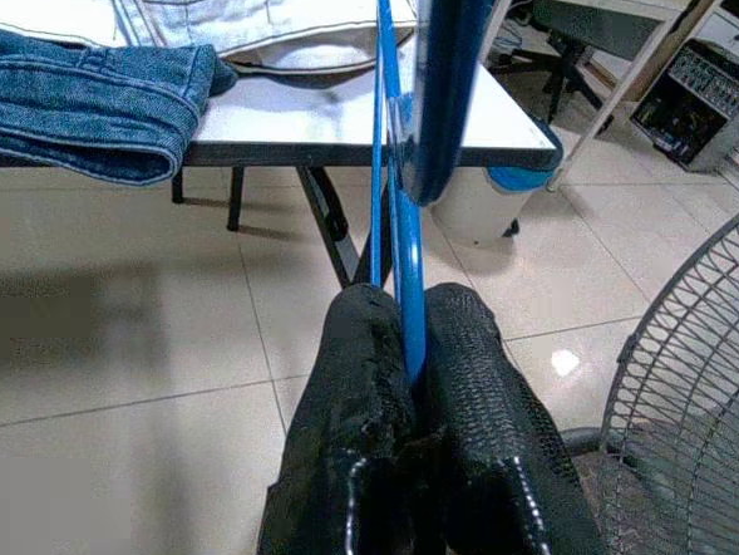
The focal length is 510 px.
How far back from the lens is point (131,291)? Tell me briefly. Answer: Close to 98.9 centimetres.
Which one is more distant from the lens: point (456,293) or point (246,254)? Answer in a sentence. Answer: Point (246,254) is farther.
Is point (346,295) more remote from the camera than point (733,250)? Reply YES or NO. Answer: NO
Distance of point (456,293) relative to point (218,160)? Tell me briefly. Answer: Straight line: 22.4 centimetres.
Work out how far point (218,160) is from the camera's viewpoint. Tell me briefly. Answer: Roughly 27.2 centimetres.
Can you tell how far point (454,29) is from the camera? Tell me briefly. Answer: 4.6 centimetres from the camera.
